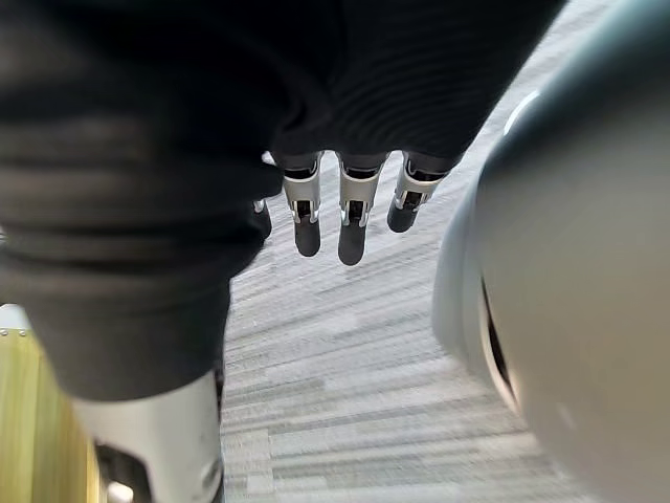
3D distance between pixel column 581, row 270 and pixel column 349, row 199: 8.7 cm.
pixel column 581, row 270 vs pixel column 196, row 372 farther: Pixel column 581, row 270.
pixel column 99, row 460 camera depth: 6.2 cm.
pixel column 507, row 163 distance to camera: 11.9 cm.
